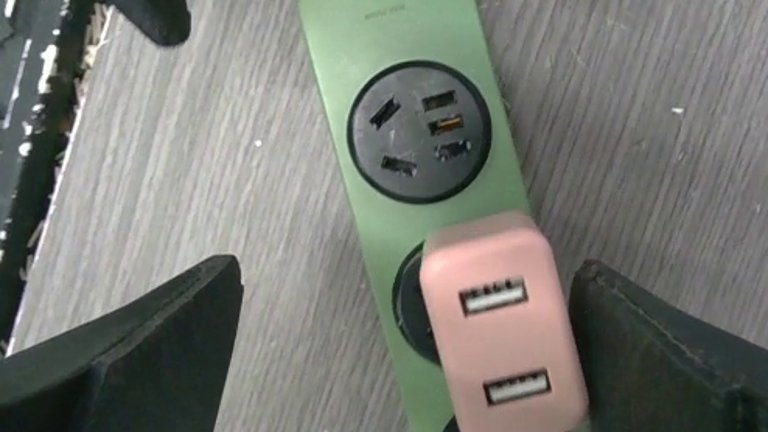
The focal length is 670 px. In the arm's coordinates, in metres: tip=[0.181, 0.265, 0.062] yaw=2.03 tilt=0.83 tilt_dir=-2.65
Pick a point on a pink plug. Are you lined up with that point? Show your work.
Pink plug: pixel (496, 306)
Going straight down, the gripper lands at: (403, 258)
Gap right in the picture ≈ 0.020 m
Gap up in the picture ≈ -0.003 m
Picture right, in the arm's axes = (cos(yaw), sin(yaw)) = (cos(2.03), sin(2.03)) = (-0.443, 0.896)
Picture up, in the arm's axes = (-sin(yaw), cos(yaw)) = (-0.896, -0.443)
Move = gap right * picture right + gap up * picture up = 0.020 * (-0.443, 0.896) + (-0.003) * (-0.896, -0.443) = (-0.006, 0.019) m
Target = tip + move = (0.181, 0.265) + (-0.006, 0.019) = (0.175, 0.284) m
Length of the move = sqrt((-0.006)^2 + 0.019^2) = 0.01992 m
Lined up (within 0.02 m)? 0.01992 < 0.02, so yes
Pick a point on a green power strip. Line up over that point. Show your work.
Green power strip: pixel (386, 3)
Going straight down, the gripper lands at: (403, 258)
Gap right in the picture ≈ -0.005 m
Gap up in the picture ≈ 0.065 m
Picture right, in the arm's axes = (cos(yaw), sin(yaw)) = (cos(2.03), sin(2.03)) = (-0.443, 0.896)
Picture up, in the arm's axes = (-sin(yaw), cos(yaw)) = (-0.896, -0.443)
Move = gap right * picture right + gap up * picture up = -0.005 * (-0.443, 0.896) + 0.065 * (-0.896, -0.443) = (-0.056, -0.033) m
Target = tip + move = (0.181, 0.265) + (-0.056, -0.033) = (0.125, 0.232) m
Length of the move = sqrt((-0.056)^2 + (-0.033)^2) = 0.065 m
Lined up before the move (within 0.02 m)? 0.065 >= 0.02, so no
